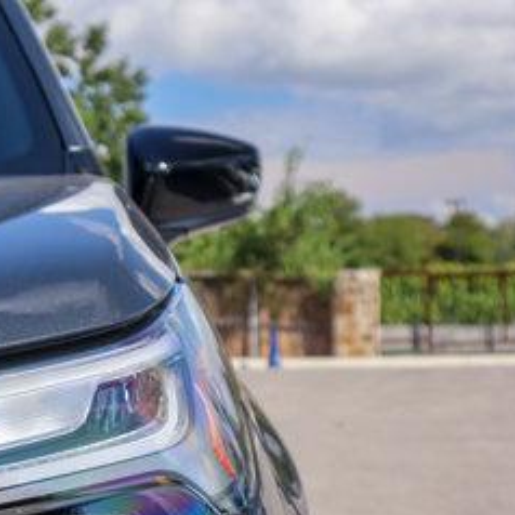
Input: distance camera the black mirror cap
1: 13.4 feet 2: 7.1 feet
Output: 1
Input: If I'm looking through this camera, how far away is the surface at (113, 477)?
1: 16.8 feet 2: 24.1 feet 3: 11.7 feet 4: 8.1 feet
Output: 3
Input: Between the surface at (122, 431) and the black mirror cap located at (191, 178), what's the distance?
1: 3.4 feet 2: 2.2 feet
Output: 2
Input: What's the spatial distance between the surface at (109, 368) and the surface at (11, 100)?
1: 2.0 feet 2: 4.3 feet 3: 8.9 feet
Output: 1
